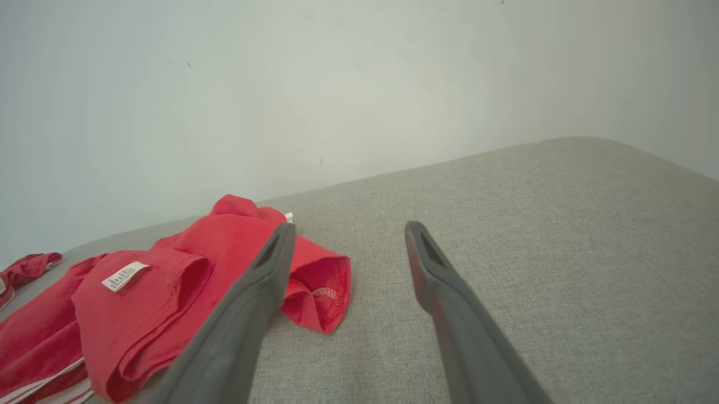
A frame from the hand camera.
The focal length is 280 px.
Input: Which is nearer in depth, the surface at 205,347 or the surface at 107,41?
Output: surface at 205,347
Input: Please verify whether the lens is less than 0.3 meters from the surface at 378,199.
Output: nope
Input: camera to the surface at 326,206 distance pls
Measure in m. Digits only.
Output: 0.382
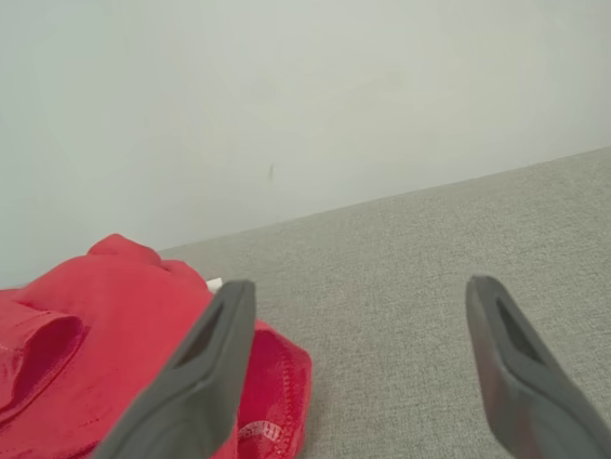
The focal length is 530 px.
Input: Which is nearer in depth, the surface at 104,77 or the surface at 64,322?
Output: surface at 64,322
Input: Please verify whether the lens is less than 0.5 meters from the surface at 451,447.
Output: yep
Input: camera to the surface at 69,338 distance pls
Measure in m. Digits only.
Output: 0.264
